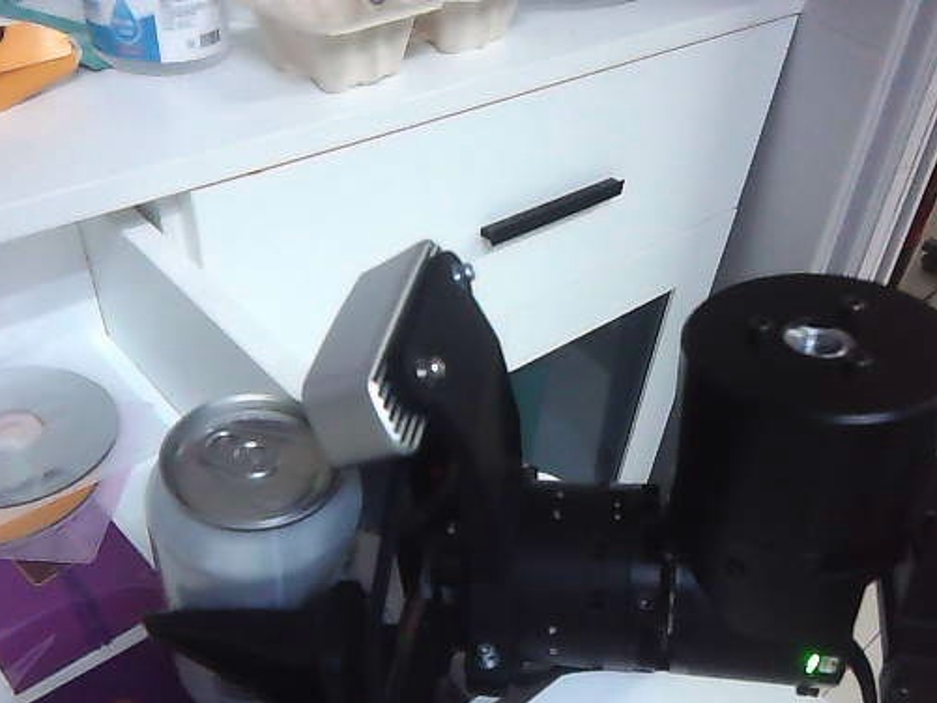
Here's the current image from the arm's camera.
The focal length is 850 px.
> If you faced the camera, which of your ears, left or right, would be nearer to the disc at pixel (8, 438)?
right
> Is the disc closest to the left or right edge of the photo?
left
